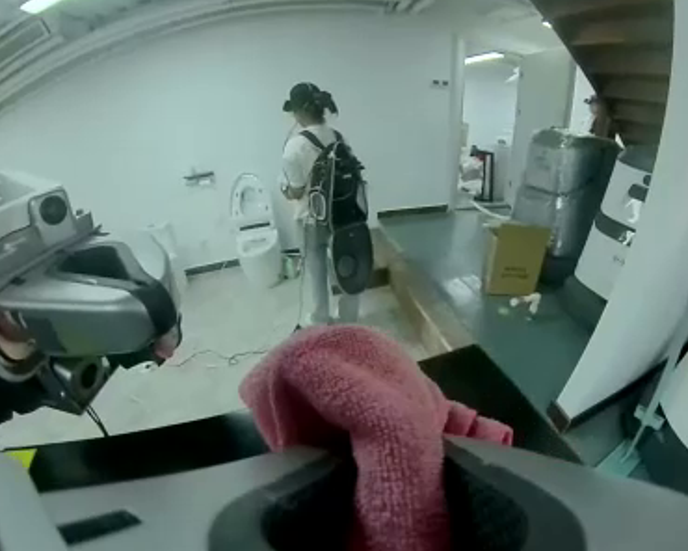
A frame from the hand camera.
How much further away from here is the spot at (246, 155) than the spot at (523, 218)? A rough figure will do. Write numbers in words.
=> Ninety-five centimetres.
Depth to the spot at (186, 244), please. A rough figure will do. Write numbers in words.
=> Three hundred eighteen centimetres.
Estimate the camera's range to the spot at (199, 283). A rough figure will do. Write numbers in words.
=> Three hundred seventeen centimetres.
